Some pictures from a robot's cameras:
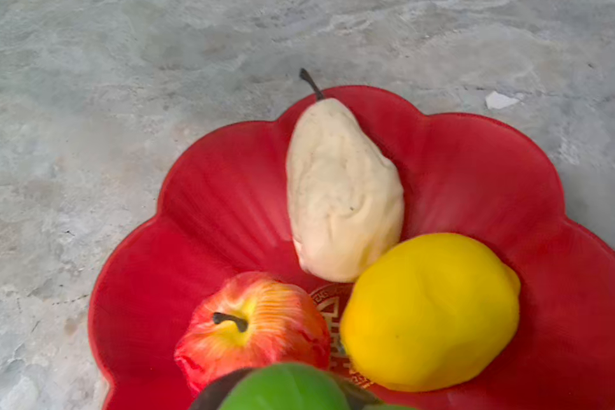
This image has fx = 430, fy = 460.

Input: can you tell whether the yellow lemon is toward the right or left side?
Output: right
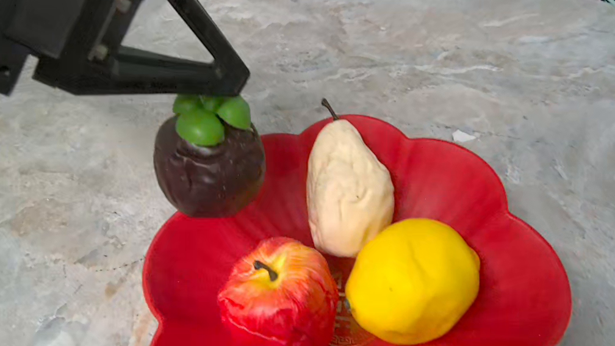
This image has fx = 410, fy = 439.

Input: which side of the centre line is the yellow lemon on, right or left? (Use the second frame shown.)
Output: right
